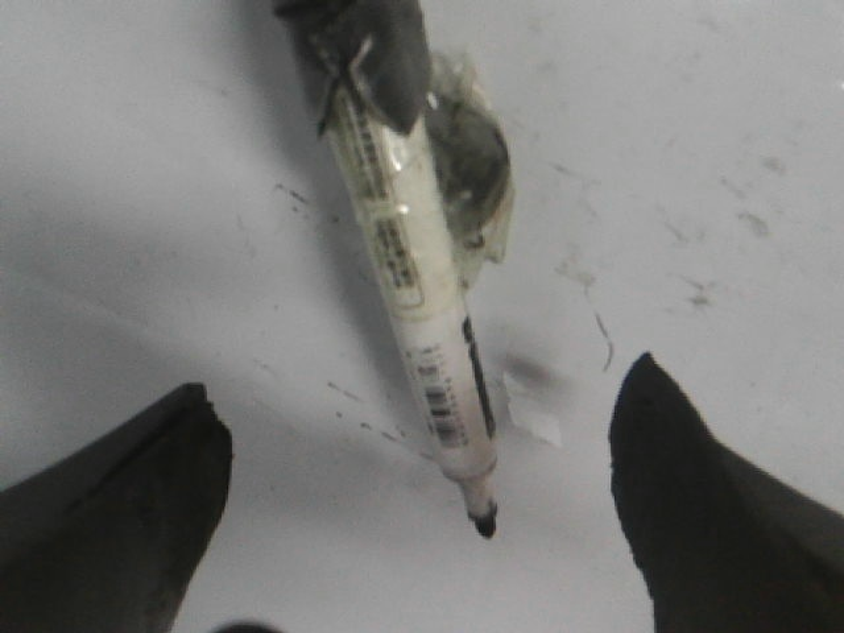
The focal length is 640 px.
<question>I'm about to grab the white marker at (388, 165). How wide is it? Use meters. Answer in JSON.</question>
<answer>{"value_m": 0.014}</answer>
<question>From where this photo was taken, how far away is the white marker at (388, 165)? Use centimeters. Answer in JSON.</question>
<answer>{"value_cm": 10.5}</answer>
